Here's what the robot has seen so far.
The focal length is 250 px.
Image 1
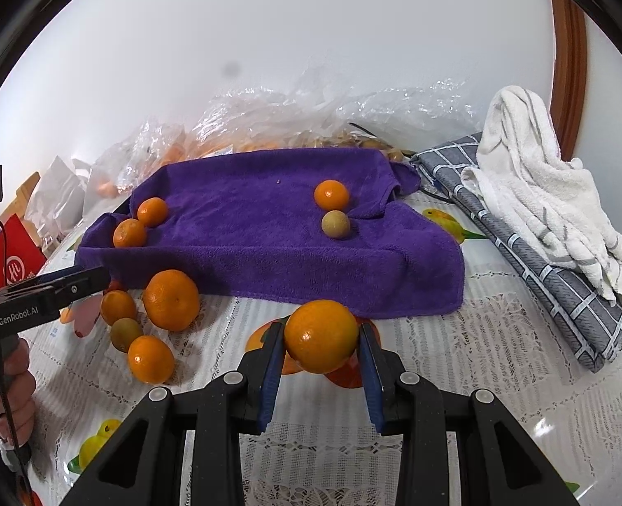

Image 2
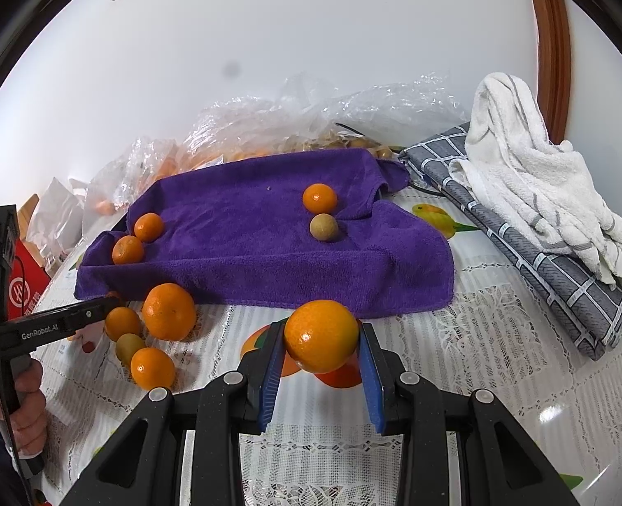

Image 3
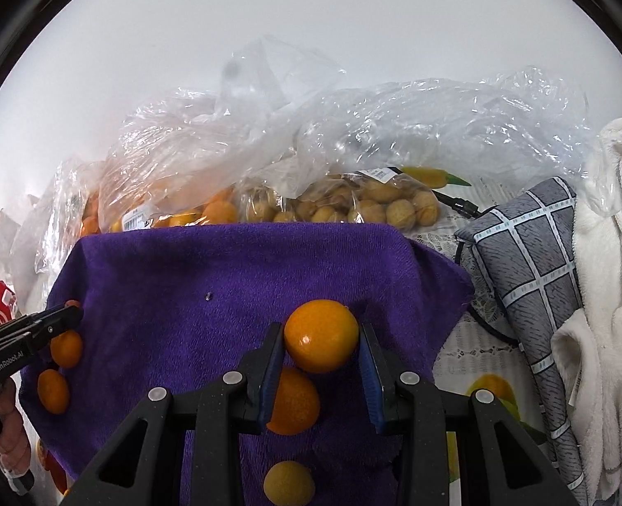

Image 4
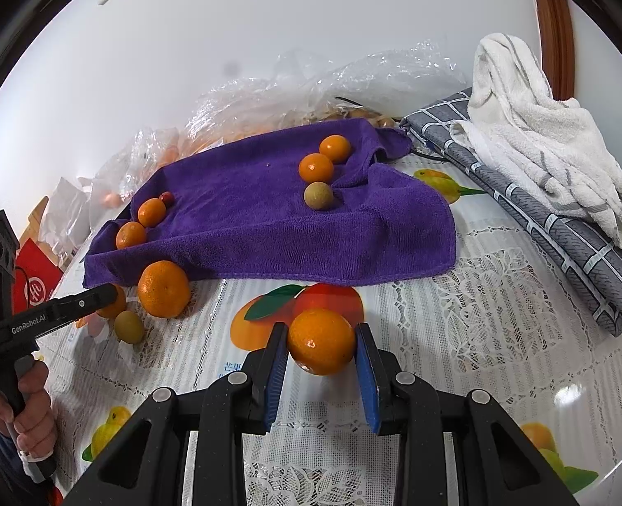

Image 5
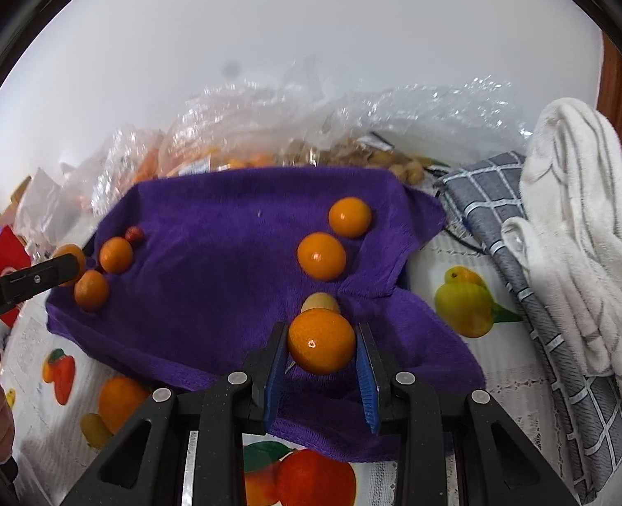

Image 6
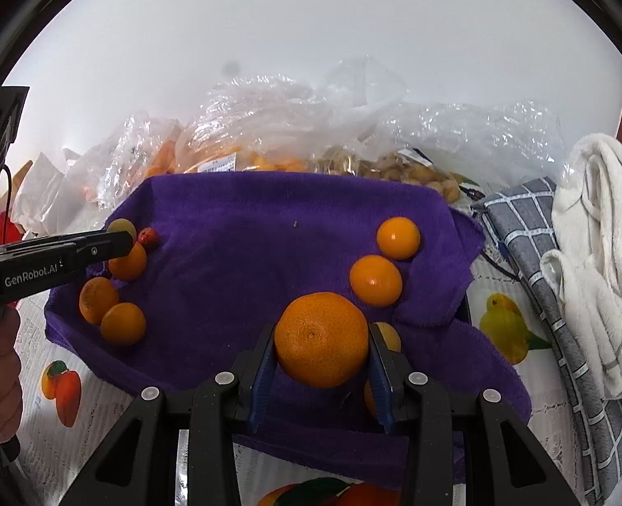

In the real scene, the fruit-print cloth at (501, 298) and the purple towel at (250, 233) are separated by twenty-three centimetres, point to point.
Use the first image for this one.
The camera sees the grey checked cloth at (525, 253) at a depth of sixteen centimetres.
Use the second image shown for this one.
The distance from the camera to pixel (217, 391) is seven centimetres.
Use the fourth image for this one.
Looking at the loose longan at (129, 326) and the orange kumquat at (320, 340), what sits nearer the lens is the orange kumquat.
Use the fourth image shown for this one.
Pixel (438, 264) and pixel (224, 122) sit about thirty-seven centimetres from each other.
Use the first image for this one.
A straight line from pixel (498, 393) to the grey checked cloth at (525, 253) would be twelve centimetres long.
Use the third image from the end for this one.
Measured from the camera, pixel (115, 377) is fourteen centimetres away.
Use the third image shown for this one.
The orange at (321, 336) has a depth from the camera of ten centimetres.
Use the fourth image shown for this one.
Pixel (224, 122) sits thirty-five centimetres from the camera.
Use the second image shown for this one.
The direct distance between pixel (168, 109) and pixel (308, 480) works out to fifty-seven centimetres.
